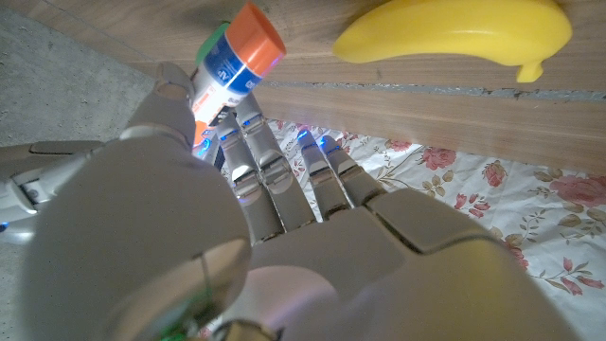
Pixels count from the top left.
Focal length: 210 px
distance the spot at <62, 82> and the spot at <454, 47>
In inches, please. 33.6 inches
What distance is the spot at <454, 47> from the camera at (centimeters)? 14.6 centimeters
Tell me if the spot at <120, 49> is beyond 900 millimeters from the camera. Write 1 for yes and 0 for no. 0
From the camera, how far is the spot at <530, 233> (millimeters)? 366 millimeters
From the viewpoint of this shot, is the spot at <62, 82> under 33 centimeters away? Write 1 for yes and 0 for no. 0
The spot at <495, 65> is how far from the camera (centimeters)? 19.2 centimeters
